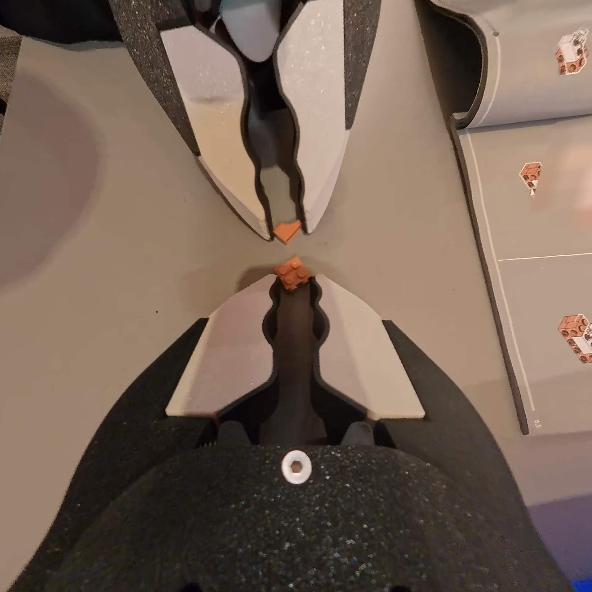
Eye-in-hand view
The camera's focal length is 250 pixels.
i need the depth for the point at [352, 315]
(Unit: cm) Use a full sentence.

The distance between the lens and the point at [352, 315] is 9.7 centimeters.

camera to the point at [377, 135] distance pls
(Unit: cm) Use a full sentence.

The point at [377, 135] appears at a camera distance of 16.9 centimeters.

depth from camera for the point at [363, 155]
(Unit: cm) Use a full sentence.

The estimated depth of the point at [363, 155] from the camera is 16.6 centimeters.

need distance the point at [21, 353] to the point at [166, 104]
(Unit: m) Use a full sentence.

The segment joining the point at [21, 353] and the point at [166, 104] has a length of 0.163 meters.

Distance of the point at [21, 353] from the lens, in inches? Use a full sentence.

The point at [21, 353] lies at roughly 5.8 inches from the camera.

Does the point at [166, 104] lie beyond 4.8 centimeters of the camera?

Yes.

